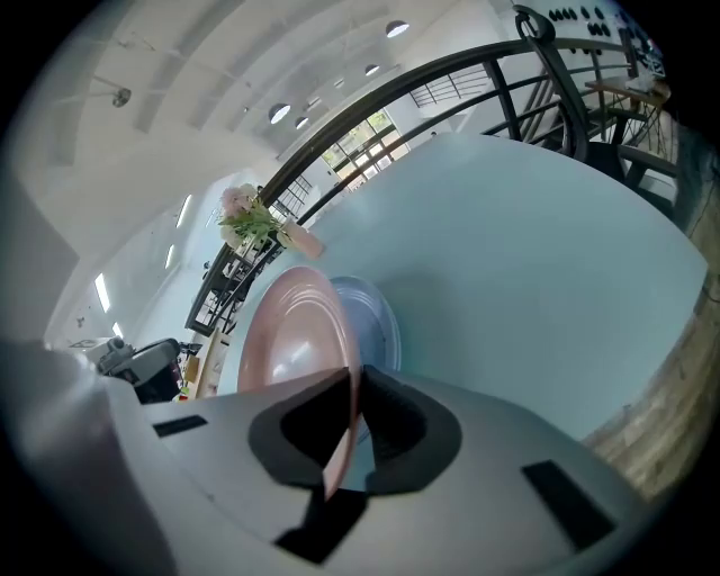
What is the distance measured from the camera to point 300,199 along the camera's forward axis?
5415mm

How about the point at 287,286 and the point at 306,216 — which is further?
the point at 306,216

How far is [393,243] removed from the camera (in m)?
0.309

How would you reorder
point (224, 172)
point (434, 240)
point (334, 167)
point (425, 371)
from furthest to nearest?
1. point (334, 167)
2. point (224, 172)
3. point (434, 240)
4. point (425, 371)

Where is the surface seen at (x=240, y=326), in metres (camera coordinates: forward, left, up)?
(0.645, 0.521, -0.193)

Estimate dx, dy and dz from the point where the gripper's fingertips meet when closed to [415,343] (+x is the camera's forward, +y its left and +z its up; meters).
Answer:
(0.079, -0.073, -0.018)

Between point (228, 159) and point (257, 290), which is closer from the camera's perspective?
point (257, 290)

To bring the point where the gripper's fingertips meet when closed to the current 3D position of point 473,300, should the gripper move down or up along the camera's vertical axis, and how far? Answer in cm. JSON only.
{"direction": "up", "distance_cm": 3.3}

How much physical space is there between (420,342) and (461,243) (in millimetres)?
149

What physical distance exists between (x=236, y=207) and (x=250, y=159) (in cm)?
556.5

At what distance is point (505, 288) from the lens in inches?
5.91

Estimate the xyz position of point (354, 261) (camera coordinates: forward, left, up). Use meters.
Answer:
(0.354, 0.008, 0.045)

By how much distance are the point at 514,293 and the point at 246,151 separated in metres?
6.238

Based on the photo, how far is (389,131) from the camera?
16.889 ft

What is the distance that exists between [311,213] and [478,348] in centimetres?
85.5

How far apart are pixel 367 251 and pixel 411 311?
0.176 meters

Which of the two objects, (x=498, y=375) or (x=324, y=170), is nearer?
(x=498, y=375)

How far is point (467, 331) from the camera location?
0.512ft

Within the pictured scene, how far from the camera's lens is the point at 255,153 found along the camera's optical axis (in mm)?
4051

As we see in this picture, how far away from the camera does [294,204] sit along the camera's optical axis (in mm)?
4916

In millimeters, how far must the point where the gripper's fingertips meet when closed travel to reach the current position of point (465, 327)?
131

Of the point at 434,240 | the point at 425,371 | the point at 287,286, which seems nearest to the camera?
the point at 425,371

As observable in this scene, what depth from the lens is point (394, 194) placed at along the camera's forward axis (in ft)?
1.367

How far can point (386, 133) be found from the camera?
5249 millimetres

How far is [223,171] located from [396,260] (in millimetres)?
4542

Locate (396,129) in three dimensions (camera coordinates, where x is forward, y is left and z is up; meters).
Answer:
(4.996, -1.420, 5.753)

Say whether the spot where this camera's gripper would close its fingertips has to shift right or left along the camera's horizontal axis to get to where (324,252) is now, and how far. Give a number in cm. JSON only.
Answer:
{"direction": "left", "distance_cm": 9.1}
